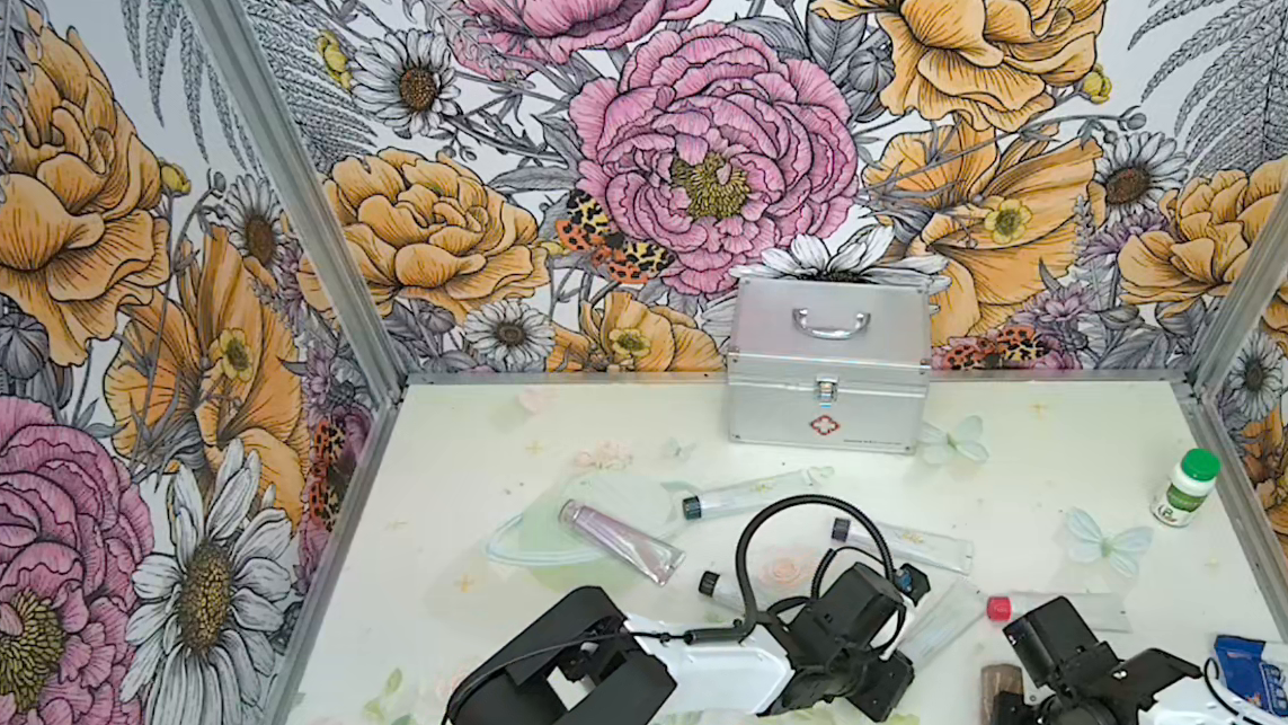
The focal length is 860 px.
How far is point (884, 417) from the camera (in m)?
1.12
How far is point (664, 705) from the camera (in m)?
0.53
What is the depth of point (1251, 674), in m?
0.93
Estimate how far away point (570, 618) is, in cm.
54.5
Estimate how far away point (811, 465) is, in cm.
113.9
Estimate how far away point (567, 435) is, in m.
1.17
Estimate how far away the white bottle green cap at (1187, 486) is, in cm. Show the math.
Real size ≈ 10.8 cm
Endpoints: (1163, 524), (1211, 447)
Size in pixels = sqrt((1211 - 1163)^2 + (524 - 447)^2) = 91 px
Depth = focal length * real size / size in pixels = 860 * 10.8 / 91 = 102.1 cm
